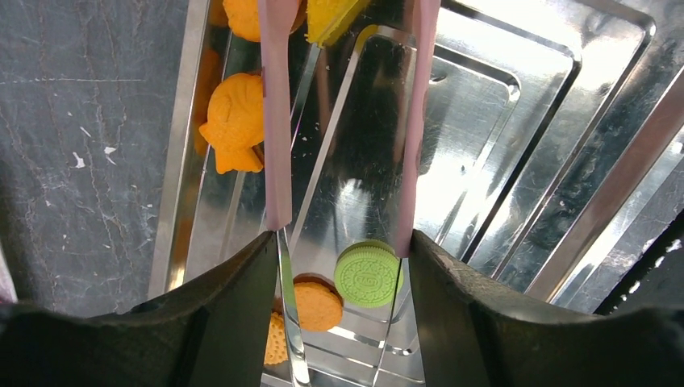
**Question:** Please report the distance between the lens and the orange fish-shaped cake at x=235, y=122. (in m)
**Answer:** 0.18

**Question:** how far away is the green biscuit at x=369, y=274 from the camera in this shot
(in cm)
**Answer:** 22

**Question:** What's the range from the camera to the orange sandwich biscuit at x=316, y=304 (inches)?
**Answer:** 9

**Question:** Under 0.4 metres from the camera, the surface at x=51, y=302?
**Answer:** Yes

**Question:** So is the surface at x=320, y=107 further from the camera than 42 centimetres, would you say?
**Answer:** No

